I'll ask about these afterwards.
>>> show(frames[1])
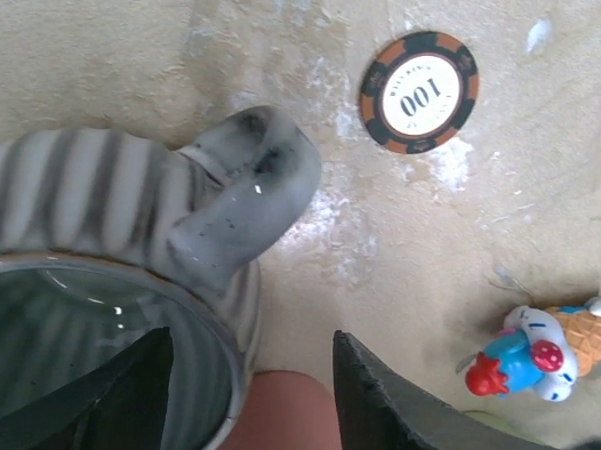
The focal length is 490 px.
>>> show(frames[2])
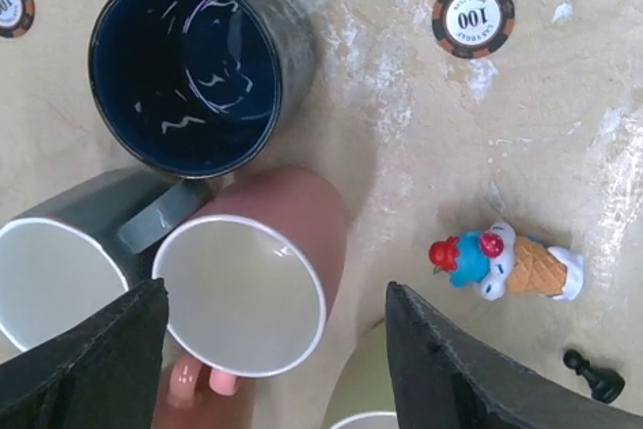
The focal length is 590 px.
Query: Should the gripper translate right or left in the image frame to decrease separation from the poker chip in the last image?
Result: right
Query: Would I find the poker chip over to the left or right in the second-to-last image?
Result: right
